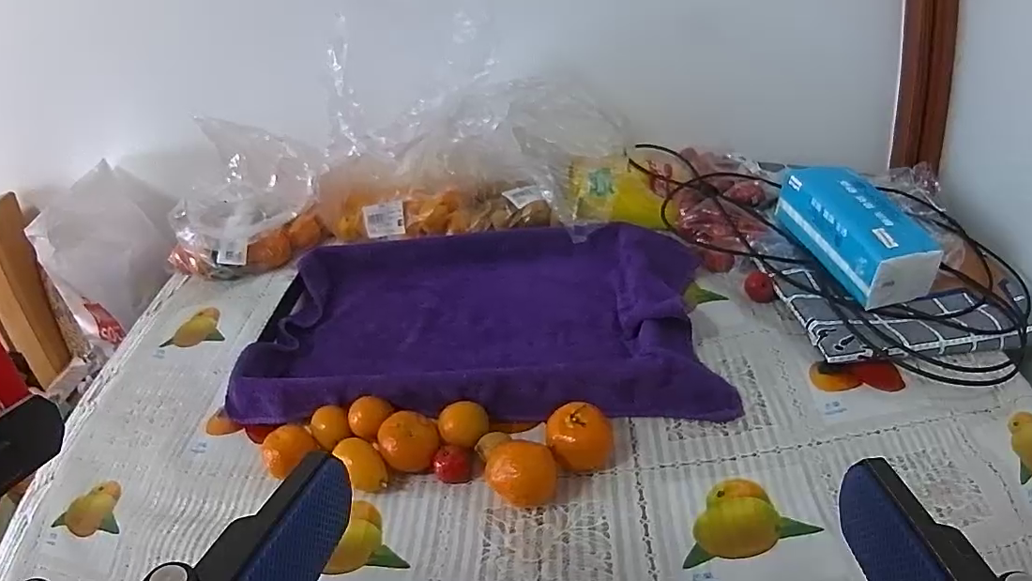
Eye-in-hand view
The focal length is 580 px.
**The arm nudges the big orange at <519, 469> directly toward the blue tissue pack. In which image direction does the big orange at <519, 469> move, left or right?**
right

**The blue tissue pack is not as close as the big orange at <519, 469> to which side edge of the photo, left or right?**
left

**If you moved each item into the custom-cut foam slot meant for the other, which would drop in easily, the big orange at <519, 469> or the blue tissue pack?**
the big orange

